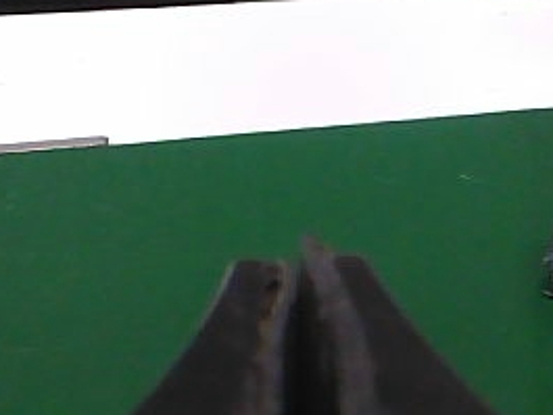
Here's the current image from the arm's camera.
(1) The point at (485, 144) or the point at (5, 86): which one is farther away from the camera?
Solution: the point at (5, 86)
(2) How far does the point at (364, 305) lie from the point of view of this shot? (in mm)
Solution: approx. 106 millimetres
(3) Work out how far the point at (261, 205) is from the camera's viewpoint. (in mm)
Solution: approx. 369 millimetres
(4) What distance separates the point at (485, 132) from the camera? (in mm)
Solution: approx. 394 millimetres
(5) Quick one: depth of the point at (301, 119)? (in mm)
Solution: approx. 504 millimetres
